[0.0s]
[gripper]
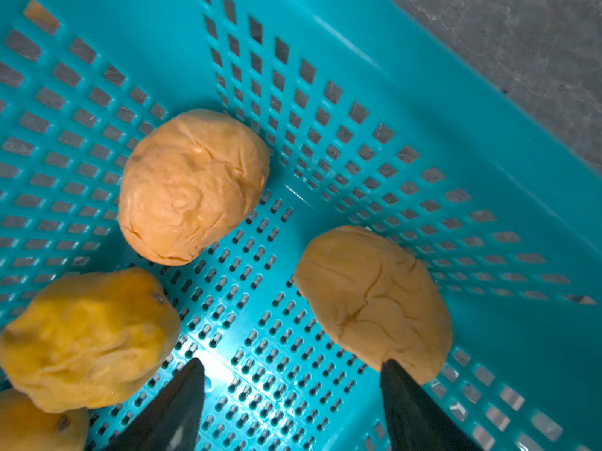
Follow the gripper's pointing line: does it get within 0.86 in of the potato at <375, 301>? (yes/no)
no
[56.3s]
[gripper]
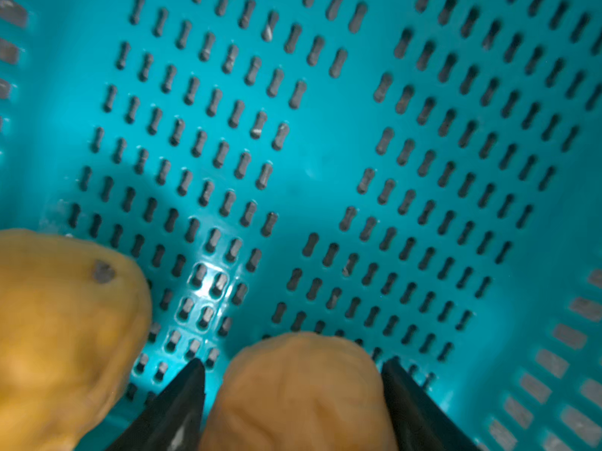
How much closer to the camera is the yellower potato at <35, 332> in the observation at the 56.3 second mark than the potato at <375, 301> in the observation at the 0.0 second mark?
2.0 in
